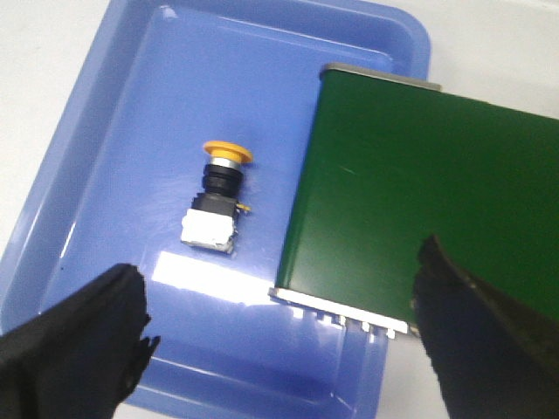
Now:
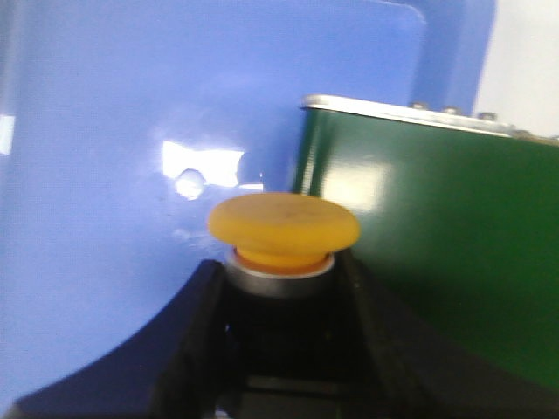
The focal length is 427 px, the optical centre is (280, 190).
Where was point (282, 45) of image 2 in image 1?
[306, 67]
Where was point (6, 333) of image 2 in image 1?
[88, 231]
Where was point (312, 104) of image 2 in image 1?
[325, 71]
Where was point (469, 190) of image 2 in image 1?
[416, 119]
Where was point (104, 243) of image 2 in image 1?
[172, 175]
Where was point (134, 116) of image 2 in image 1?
[206, 98]
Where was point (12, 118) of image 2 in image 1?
[127, 91]
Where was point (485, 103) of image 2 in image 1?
hidden
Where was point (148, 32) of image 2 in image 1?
[222, 53]
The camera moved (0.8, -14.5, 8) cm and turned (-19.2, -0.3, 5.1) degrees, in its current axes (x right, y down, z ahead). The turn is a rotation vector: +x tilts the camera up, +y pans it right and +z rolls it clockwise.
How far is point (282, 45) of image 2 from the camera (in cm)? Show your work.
In image 1: (306, 67)
Lens distortion: small
Corrected for the turn = (306, 67) rotated by (19.2, 0.3, -5.1) degrees = (293, -114)
Disparity in y = -114 − 45 = -159 px
Pixels from centre = -114 − 190 = -304 px
Depth = (focal length × move down − pixels from centre × move ahead) ÷ disparity = (427 × (-14.5) − (-304) × 8) ÷ (-159) = (-6191.5 − (-2432)) ÷ (-159) = -3759.5 ÷ (-159) = 23.6 cm
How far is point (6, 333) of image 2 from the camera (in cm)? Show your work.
In image 1: (88, 231)
Lens distortion: small
Corrected for the turn = (88, 231) rotated by (19.2, 0.3, -5.1) degrees = (85, 103)
Disparity in y = 103 − 333 = -230 px
Pixels from centre = 103 − 190 = -87 px
Depth = (focal length × move down − pixels from centre × move ahead) ÷ disparity = (427 × (-14.5) − (-87) × 8) ÷ (-230) = (-6191.5 − (-696)) ÷ (-230) = -5495.5 ÷ (-230) = 23.9 cm
